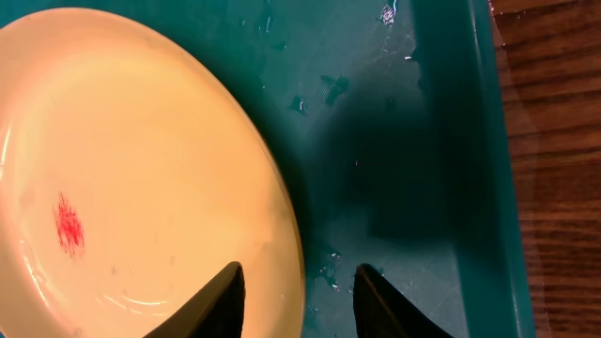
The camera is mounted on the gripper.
**Which direction, up or down in its own view, must the hand go to point right at the tray near (358, 76)?**
Up

**Does the tray near (358, 76) lie left or right of the jaws?**
Right

**Determine the axial distance between the fingertips and the tray near (358, 76).**
~4 cm

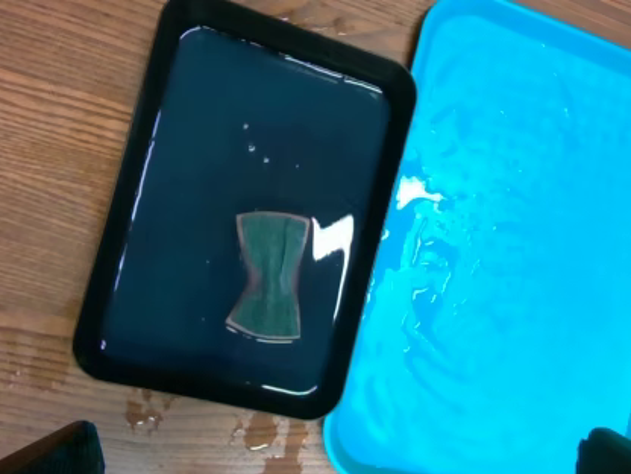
**Does the black tray near (223, 301) lie left or right of the jaws?**
Left

**Determine the axial distance between the fingertips and the blue plate near (546, 211).**
~34 cm

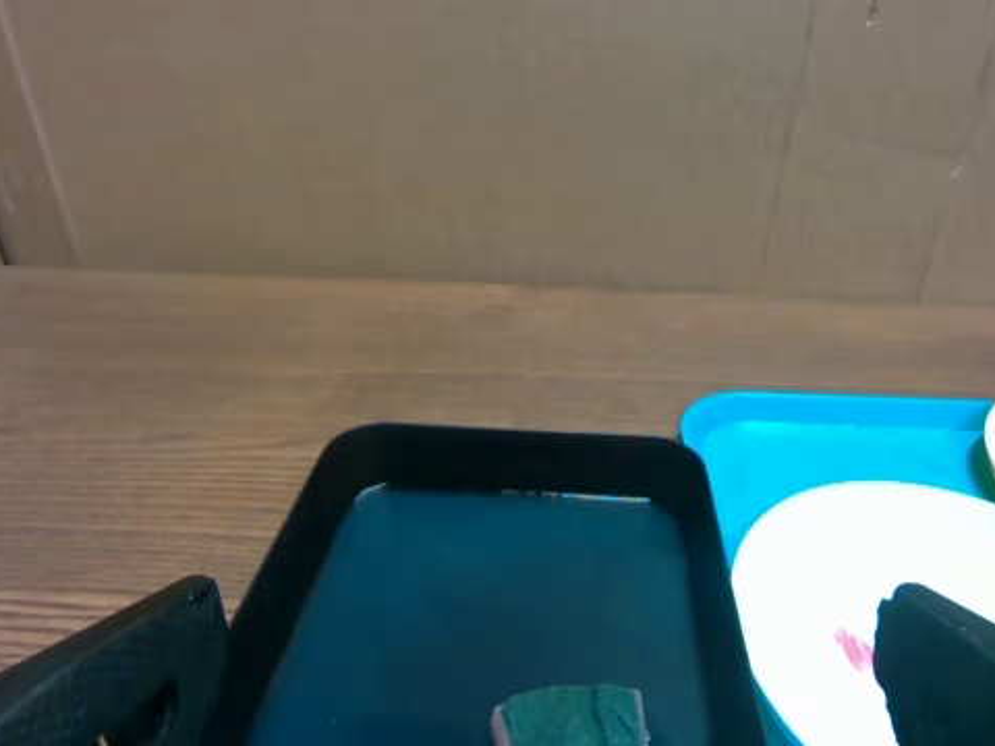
**Determine the axial distance between the fingertips and the dark green sponge near (558, 715).**
~8 cm

